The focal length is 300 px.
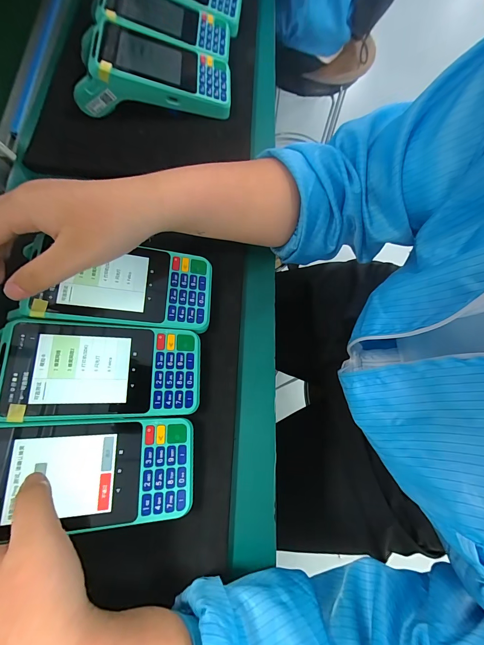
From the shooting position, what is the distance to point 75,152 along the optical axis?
1.155ft

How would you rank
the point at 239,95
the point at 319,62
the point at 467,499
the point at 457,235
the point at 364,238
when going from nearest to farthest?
the point at 467,499 < the point at 457,235 < the point at 364,238 < the point at 239,95 < the point at 319,62

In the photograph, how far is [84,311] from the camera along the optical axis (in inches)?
9.59

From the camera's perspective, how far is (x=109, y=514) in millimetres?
214

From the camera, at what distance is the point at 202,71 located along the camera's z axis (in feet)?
1.176

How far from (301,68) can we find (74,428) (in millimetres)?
1079

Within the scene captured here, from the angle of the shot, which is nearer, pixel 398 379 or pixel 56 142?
pixel 398 379

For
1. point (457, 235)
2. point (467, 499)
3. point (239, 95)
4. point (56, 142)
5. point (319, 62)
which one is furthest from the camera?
point (319, 62)

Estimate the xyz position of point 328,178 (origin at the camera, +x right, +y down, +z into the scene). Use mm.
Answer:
(79, -133, 277)

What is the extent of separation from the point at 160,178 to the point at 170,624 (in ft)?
0.969

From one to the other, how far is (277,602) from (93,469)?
0.155 meters

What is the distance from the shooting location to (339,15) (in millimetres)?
714

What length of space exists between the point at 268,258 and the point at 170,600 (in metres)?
0.298

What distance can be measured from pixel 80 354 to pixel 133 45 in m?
0.347

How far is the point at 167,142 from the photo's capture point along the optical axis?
367 millimetres

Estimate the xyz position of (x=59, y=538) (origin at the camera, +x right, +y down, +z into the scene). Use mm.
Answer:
(-106, 126, 175)

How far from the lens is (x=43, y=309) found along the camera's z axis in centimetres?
23.2

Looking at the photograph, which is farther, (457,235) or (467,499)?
(457,235)

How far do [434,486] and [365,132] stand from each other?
0.285 m

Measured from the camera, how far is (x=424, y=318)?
0.210m

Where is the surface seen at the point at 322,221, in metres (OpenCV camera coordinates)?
(0.076, -0.095, 0.284)

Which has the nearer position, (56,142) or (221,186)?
(221,186)

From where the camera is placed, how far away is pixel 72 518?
0.677ft
